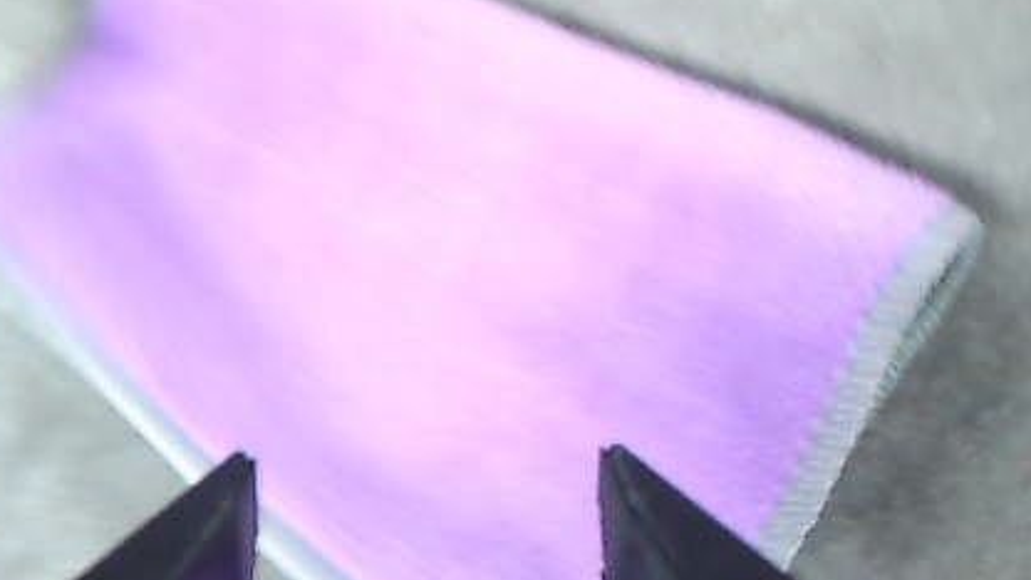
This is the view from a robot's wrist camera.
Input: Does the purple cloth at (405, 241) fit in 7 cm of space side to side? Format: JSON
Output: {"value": false}
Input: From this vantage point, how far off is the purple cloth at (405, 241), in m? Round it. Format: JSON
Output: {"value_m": 0.25}
